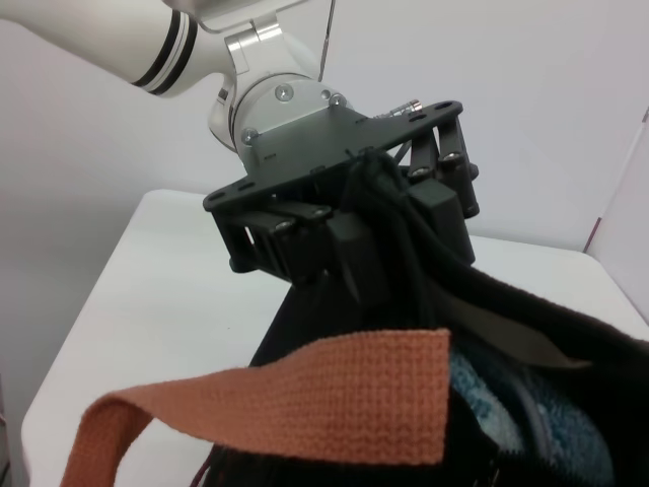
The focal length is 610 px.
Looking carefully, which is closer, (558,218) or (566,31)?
(566,31)

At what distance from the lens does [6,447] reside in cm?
119.9

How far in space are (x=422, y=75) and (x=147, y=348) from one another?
43.5 cm

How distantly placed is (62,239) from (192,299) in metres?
0.31

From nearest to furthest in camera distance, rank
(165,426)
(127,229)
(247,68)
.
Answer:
(247,68) → (165,426) → (127,229)

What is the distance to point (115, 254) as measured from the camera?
2.053ft

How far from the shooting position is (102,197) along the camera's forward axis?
77.5cm

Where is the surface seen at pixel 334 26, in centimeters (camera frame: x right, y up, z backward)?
(0.3, 24.3, -68.9)

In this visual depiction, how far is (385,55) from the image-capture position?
2.314 feet

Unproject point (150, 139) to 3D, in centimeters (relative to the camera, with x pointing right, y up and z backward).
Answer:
(-21.7, 12.7, -74.2)

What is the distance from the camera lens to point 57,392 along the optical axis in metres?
0.46

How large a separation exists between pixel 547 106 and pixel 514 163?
7.9cm

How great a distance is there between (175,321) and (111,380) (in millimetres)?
90

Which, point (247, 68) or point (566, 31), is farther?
point (566, 31)

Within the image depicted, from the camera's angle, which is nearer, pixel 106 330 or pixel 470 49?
pixel 106 330

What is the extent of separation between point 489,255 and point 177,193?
39.9 centimetres

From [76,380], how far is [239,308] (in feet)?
0.53

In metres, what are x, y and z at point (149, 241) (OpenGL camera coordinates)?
(-0.193, 0.003, -0.655)

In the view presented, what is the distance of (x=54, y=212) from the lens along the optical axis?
0.78 meters

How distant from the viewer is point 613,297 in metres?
0.75

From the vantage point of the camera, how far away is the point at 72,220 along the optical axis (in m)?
0.79

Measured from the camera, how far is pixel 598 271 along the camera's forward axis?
2.626 ft

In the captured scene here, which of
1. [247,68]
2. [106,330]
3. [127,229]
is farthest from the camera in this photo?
[127,229]
